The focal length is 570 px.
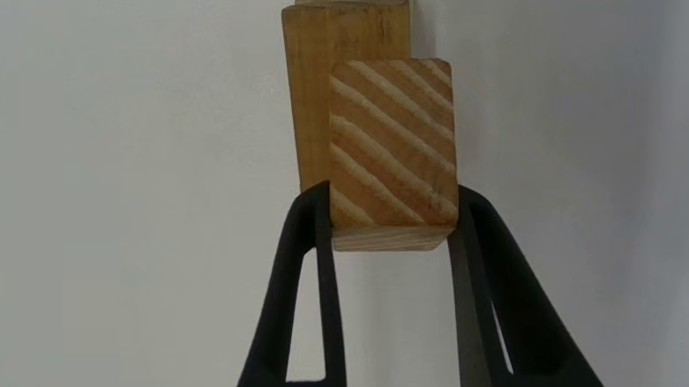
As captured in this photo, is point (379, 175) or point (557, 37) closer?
point (379, 175)

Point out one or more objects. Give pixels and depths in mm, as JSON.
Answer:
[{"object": "triangular block", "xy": [393, 153], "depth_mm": 108}]

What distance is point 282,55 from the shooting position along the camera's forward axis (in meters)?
0.180

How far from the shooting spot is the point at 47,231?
22.2cm

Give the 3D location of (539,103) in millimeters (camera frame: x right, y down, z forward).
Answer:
(59, -27, 172)

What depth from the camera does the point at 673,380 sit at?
20.2 cm

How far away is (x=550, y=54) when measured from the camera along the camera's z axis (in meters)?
0.167

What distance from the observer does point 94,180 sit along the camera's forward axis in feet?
0.687

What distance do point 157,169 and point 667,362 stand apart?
196 millimetres

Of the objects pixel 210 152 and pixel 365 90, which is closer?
pixel 365 90

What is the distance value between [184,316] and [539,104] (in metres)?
0.155

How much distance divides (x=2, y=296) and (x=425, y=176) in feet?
0.697

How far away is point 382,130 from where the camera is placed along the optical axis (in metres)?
0.109

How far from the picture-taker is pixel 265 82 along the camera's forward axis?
0.185 m

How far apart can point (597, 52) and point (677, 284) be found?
0.277 feet

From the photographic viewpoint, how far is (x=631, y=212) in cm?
18.1

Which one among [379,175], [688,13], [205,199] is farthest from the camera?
[205,199]

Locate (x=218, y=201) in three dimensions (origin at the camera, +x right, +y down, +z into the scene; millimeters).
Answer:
(-45, 3, 204)
